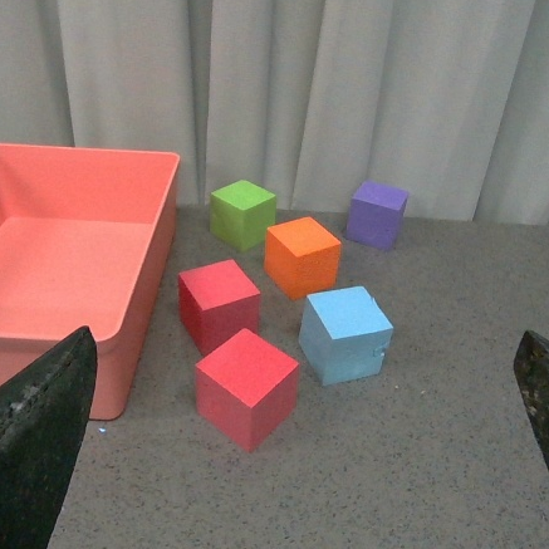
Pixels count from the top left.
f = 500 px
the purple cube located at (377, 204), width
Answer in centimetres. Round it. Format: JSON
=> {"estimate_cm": 7}
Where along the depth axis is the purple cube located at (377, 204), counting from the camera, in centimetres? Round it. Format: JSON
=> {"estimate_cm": 63}
